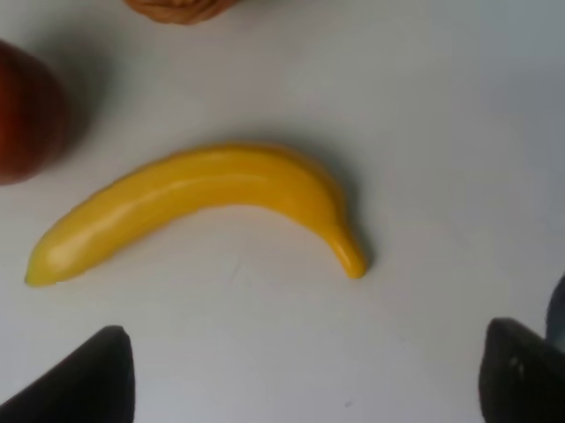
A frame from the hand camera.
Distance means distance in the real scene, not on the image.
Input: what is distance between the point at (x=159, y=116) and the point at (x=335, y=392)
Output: I'd say 20 cm.
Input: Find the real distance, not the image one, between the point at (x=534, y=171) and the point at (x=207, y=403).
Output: Roughly 23 cm in a straight line.
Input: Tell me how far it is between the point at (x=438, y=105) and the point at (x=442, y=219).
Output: The distance is about 7 cm.
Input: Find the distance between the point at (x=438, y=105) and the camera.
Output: Roughly 31 cm from the viewpoint.
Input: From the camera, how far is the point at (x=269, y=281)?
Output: It's about 32 cm away.
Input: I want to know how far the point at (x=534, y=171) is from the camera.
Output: That's 30 cm.
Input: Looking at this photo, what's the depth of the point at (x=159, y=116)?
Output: 34 cm from the camera.
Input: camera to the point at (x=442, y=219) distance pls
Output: About 31 cm from the camera.
